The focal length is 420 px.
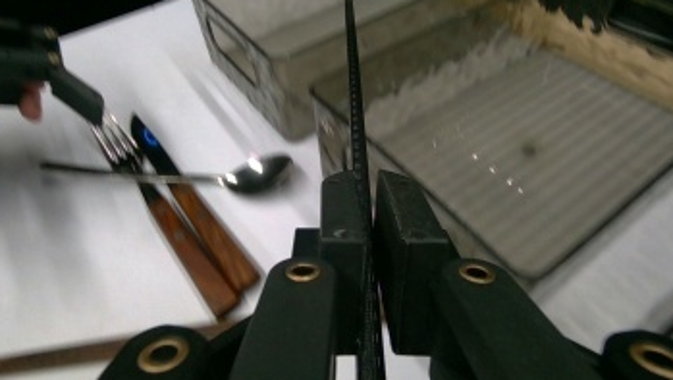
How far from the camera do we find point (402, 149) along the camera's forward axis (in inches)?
11.96

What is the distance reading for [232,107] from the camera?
1.136 feet

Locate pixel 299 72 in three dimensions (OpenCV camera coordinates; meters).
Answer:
(-0.024, -0.077, 0.269)

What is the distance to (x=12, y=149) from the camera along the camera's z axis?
32.9 centimetres

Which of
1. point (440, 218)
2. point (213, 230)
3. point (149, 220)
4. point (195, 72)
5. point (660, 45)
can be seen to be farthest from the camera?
point (195, 72)

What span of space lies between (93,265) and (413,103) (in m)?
0.243

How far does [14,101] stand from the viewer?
9.98 inches

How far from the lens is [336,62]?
283mm

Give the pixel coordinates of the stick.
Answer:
[353,95]

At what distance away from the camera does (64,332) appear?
0.233 m

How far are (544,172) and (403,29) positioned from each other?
0.140 metres

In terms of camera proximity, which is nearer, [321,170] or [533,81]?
[321,170]

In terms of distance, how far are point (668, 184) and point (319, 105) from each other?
0.734ft

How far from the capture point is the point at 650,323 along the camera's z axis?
0.220 meters

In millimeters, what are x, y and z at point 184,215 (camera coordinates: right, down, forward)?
(-101, 17, 273)

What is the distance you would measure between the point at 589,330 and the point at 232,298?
0.187 m

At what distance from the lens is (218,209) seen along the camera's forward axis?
28.0 cm

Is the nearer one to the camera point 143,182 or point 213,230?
point 213,230
